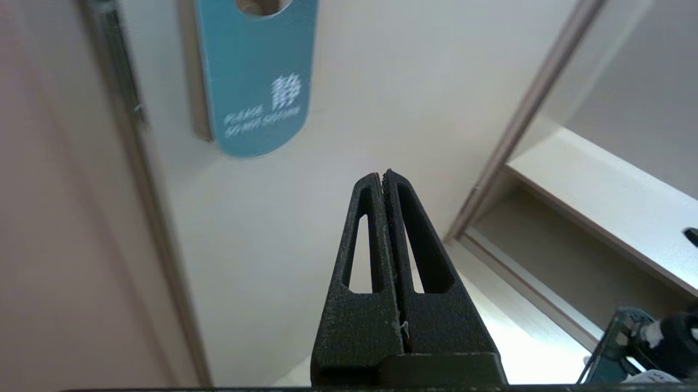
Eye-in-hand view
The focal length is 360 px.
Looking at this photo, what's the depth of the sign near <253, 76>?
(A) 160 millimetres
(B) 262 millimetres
B
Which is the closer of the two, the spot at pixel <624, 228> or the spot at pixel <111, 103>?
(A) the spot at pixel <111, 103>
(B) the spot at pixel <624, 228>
A
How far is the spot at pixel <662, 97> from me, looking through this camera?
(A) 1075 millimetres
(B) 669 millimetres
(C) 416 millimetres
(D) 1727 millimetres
A
